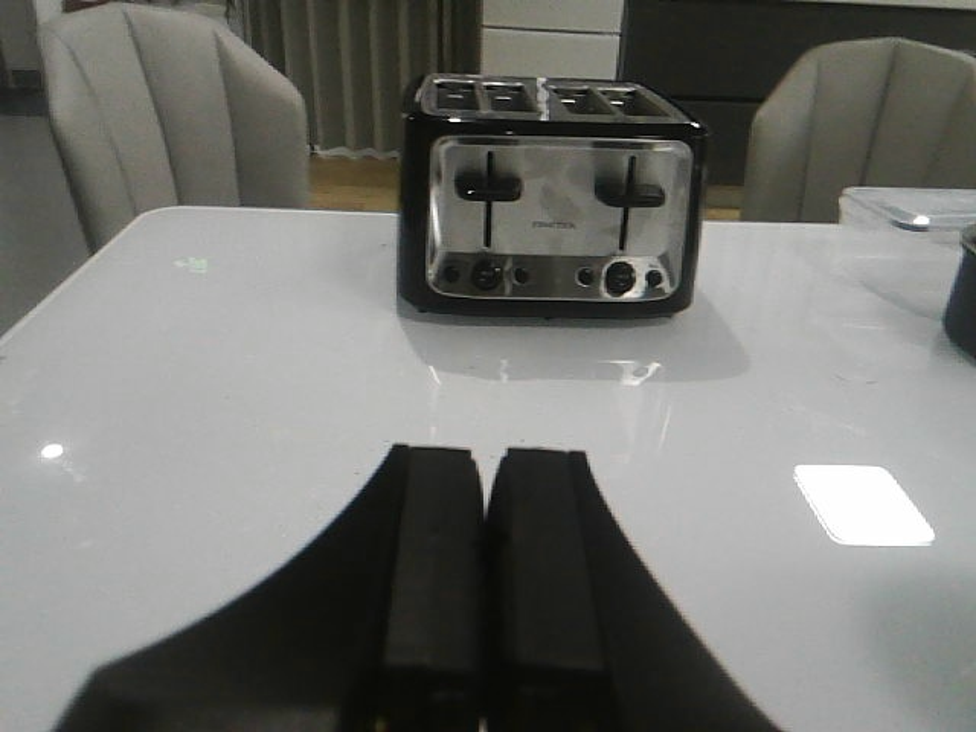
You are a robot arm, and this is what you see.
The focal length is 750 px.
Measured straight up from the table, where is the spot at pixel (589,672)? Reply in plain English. Its height is 9.0 in.
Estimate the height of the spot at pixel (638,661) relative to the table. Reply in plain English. Its height is 9.0 in.
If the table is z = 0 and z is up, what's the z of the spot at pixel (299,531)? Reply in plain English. It's 0.0 in up.
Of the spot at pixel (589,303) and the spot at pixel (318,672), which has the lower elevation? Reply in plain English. It's the spot at pixel (589,303).
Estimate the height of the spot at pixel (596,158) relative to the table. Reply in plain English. It's 5.8 in up.
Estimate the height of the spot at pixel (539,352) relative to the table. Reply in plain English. Its height is 0.0 in.
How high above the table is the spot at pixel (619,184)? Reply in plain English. Its height is 5.0 in.
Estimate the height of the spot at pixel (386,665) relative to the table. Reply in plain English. Its height is 8.9 in.
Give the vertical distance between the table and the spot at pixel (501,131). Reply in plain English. It's 6.5 in up.
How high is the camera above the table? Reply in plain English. The camera is at 11.3 in.
